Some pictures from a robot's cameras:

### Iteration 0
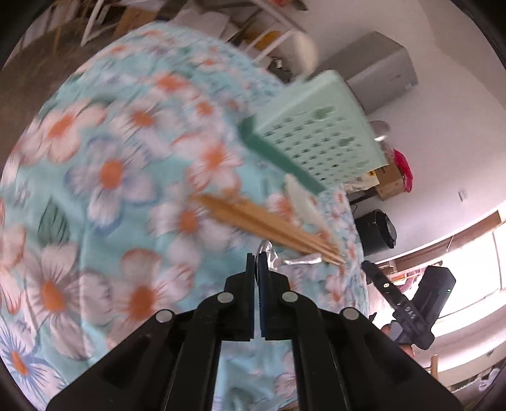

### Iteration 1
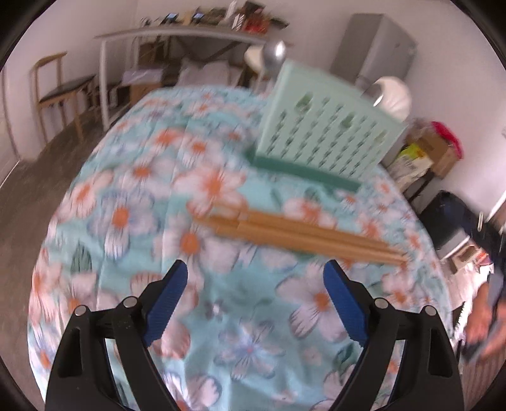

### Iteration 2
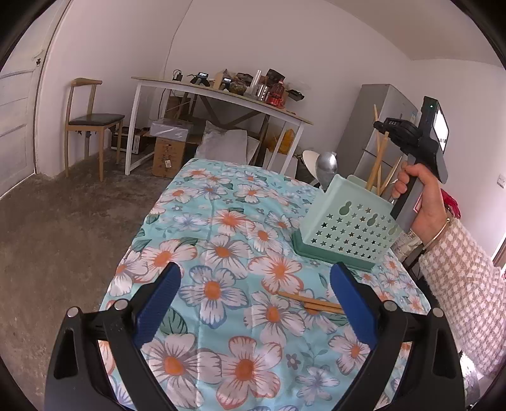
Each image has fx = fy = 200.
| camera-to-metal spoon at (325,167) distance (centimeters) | 26 |
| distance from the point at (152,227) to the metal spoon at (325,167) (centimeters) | 25 |
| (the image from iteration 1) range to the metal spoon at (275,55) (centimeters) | 16 |
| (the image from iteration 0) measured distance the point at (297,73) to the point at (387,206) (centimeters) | 177 |
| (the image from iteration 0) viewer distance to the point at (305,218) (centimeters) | 26 |
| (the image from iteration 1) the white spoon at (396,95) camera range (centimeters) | 16 |
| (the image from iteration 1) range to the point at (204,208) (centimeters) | 17 |
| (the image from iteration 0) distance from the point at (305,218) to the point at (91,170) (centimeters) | 24 |
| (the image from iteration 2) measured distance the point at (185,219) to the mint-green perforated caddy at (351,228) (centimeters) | 25 |
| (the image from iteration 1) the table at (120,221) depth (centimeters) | 13 |
